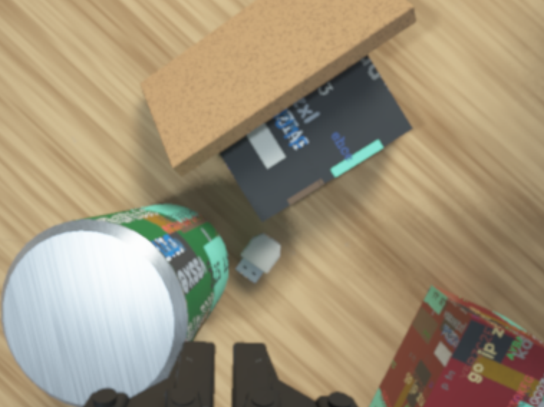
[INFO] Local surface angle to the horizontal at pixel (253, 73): 38°
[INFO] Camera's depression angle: 86°
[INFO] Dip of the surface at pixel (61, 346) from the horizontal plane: 0°
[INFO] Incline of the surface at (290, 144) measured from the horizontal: 0°
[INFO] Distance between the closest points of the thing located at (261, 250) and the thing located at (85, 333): 4 millimeters
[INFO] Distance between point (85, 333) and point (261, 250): 117 millimeters
